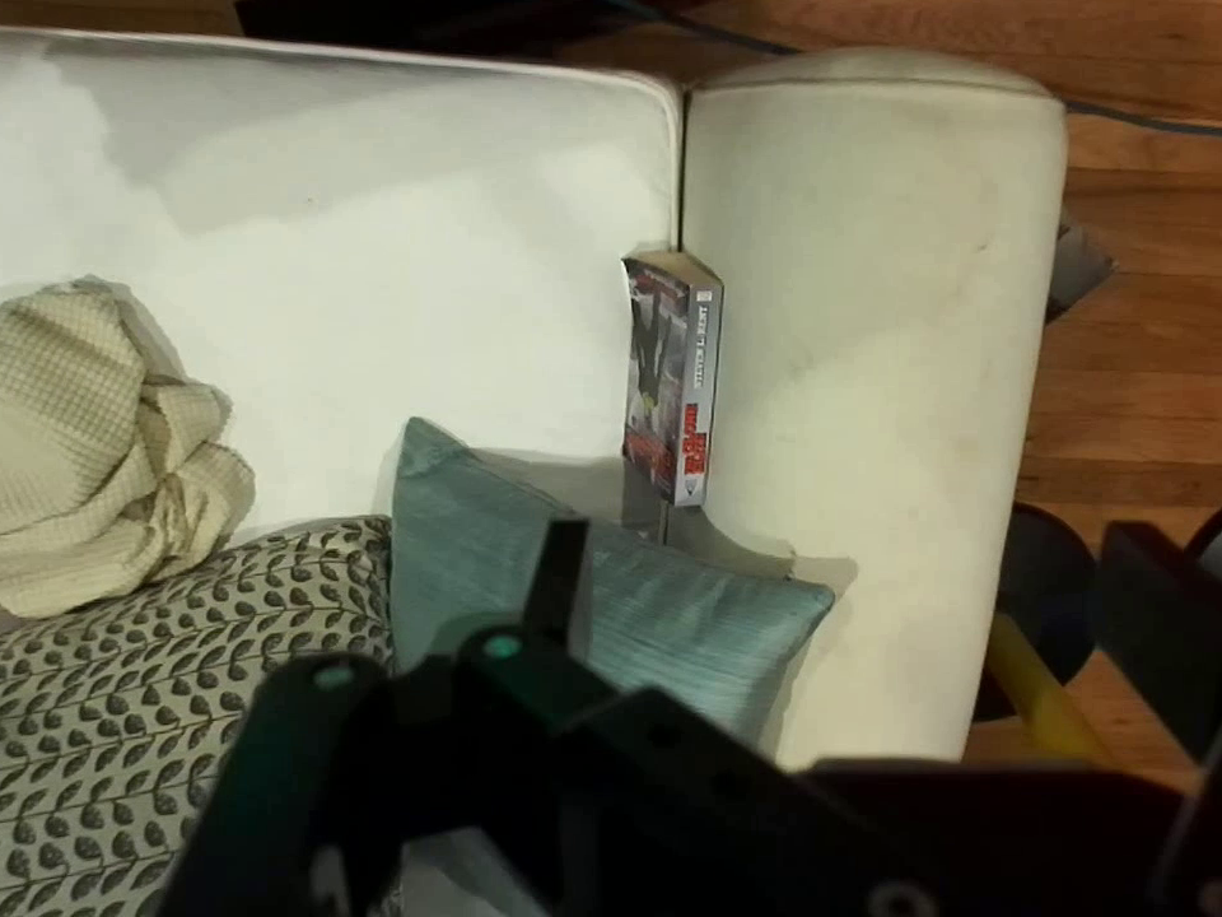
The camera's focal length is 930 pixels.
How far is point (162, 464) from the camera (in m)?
0.742
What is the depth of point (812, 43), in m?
1.113
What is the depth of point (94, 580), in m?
0.759
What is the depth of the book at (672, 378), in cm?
70.1
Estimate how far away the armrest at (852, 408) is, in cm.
61.6
